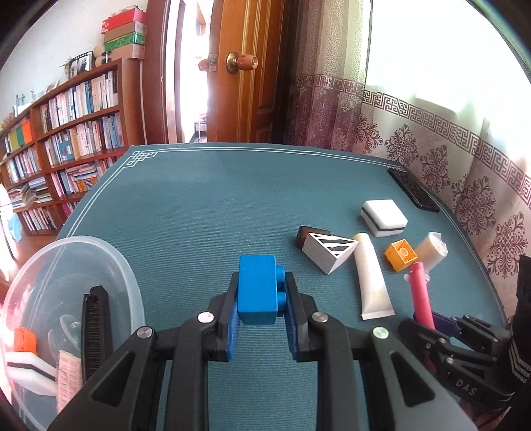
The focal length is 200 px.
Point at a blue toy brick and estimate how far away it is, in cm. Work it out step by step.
Position in the image: (259, 276)
Endpoints: (238, 288), (277, 291)
Apparent size = sqrt((277 - 238)^2 + (291 - 288)^2) = 39 px
Real size ≈ 1.9 cm
Distance from the camera = focal length * real size / apparent size = 200 * 1.9 / 39 = 9.7 cm
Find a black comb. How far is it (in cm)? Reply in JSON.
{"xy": [100, 324], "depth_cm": 11.6}
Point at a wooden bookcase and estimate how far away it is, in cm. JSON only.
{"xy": [131, 115], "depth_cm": 80.4}
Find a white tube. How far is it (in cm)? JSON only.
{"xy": [375, 297], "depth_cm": 16.8}
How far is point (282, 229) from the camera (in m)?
0.25
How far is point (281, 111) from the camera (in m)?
0.91
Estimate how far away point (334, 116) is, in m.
0.58
